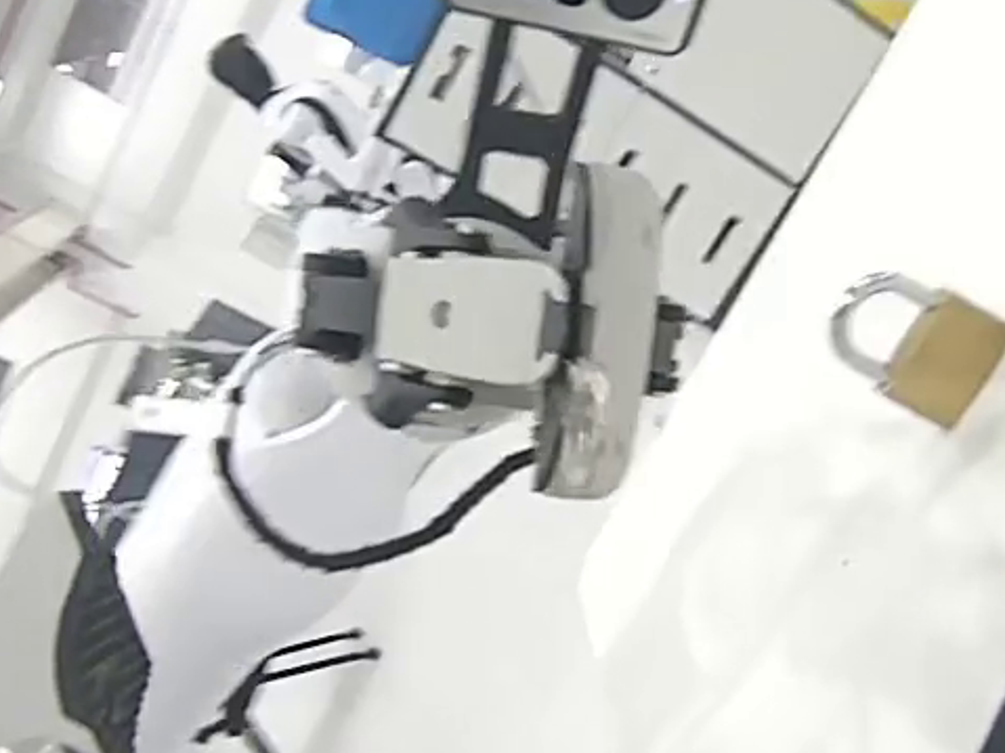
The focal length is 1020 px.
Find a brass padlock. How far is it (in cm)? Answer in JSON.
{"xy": [951, 347], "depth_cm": 35.1}
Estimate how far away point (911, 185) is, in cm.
45.0
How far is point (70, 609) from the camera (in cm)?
10.3
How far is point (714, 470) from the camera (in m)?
0.520
